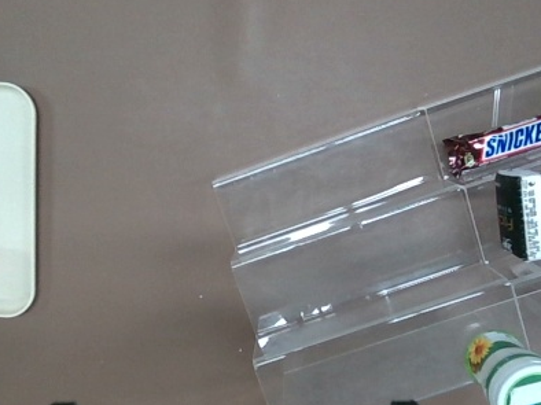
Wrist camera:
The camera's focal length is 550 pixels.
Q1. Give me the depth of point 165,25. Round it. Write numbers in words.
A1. fifty-eight centimetres

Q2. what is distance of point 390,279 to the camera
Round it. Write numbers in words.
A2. fifty-nine centimetres

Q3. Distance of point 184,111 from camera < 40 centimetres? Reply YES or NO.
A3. NO

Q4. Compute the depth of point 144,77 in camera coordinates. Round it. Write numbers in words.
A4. fifty-eight centimetres

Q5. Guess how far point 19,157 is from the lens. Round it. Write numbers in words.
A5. sixty centimetres

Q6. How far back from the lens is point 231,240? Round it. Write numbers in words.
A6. sixty centimetres

